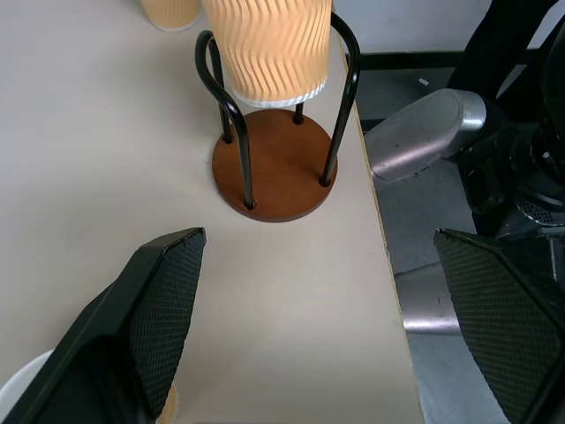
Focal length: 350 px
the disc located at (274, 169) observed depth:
28.3 centimetres.
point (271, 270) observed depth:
27.0 centimetres.
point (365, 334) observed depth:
25.9 centimetres.
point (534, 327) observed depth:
6.4 centimetres.
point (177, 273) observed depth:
8.2 centimetres.
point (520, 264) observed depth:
7.2 centimetres.
